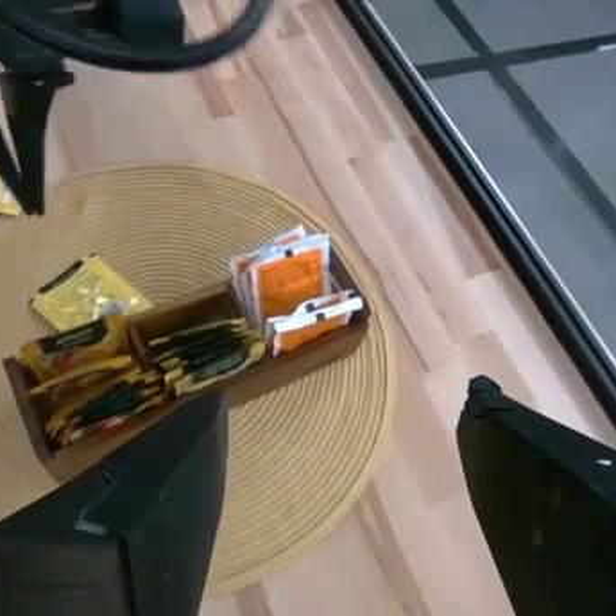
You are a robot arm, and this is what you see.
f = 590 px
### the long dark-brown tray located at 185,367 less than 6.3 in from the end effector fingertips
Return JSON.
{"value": false}

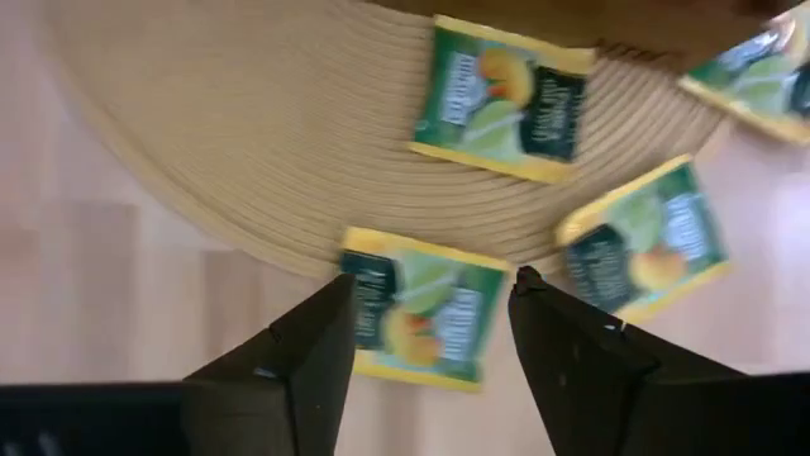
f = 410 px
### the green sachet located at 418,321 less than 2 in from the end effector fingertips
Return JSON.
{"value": false}

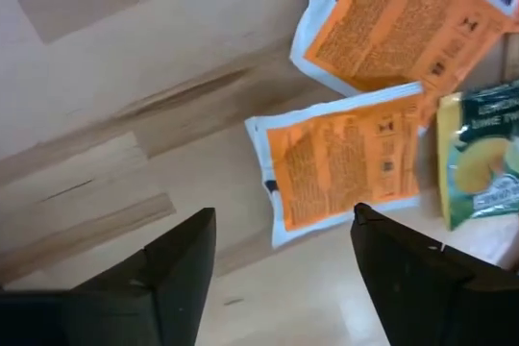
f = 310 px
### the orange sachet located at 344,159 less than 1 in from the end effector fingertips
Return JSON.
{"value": false}

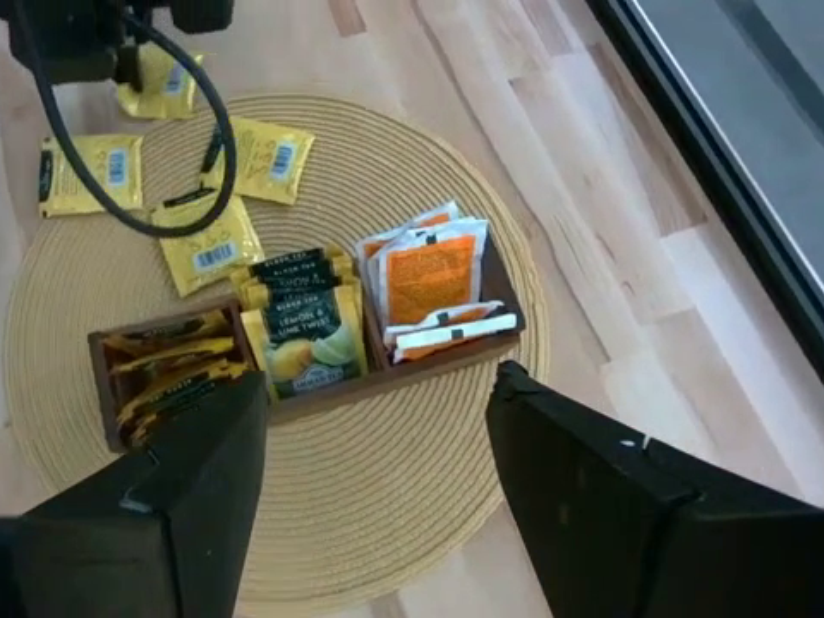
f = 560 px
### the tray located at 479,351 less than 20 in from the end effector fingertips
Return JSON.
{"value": true}

